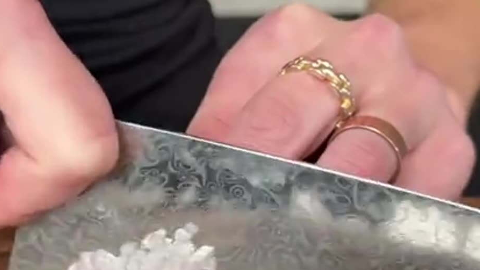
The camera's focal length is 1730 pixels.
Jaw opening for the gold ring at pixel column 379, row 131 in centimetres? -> 1.9
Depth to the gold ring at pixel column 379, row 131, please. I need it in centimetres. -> 48.7
